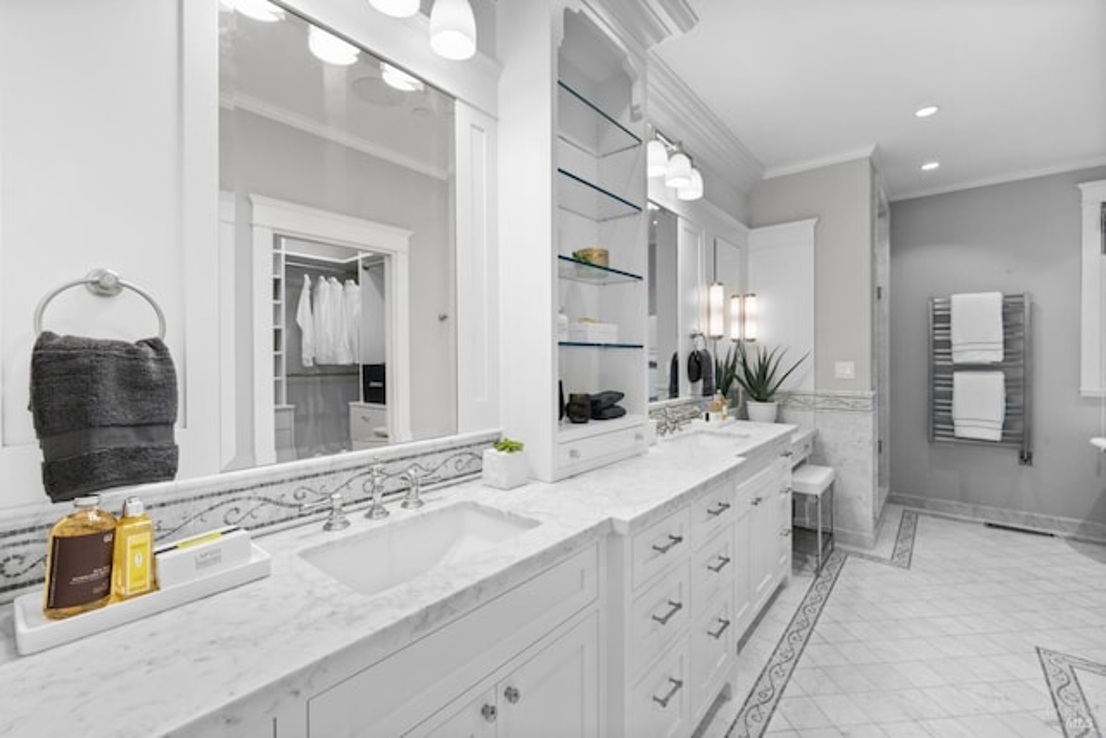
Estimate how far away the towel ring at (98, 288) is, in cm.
89.9
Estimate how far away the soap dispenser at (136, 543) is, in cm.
80.4
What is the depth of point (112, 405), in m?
0.837
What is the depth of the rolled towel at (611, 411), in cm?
185.8
